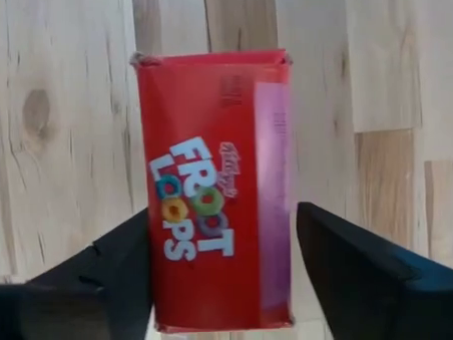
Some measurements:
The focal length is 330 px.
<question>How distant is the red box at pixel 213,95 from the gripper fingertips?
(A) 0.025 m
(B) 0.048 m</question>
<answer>B</answer>
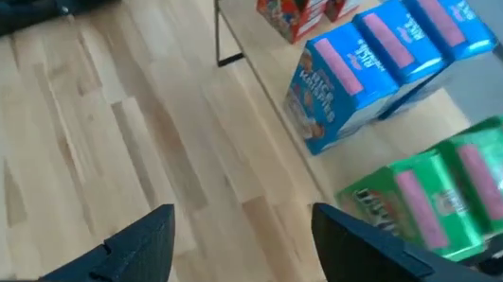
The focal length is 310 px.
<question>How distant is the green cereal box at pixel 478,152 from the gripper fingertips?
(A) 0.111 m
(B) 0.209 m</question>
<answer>B</answer>
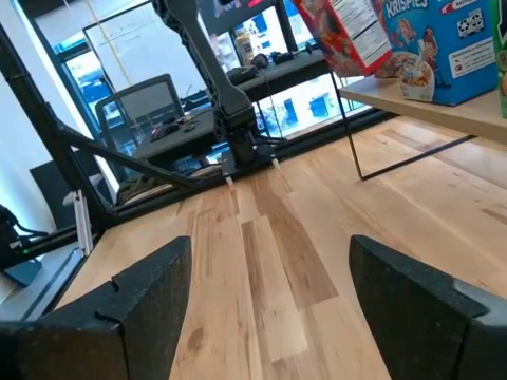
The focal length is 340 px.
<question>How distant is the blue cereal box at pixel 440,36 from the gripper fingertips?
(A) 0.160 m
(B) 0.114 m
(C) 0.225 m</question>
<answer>C</answer>
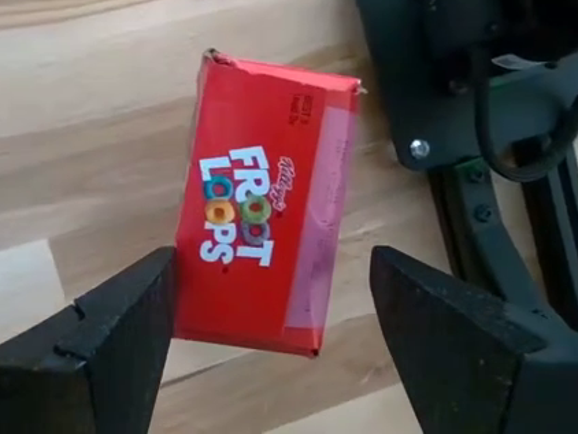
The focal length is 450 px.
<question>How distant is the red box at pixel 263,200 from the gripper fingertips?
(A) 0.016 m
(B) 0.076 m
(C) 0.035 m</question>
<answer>A</answer>
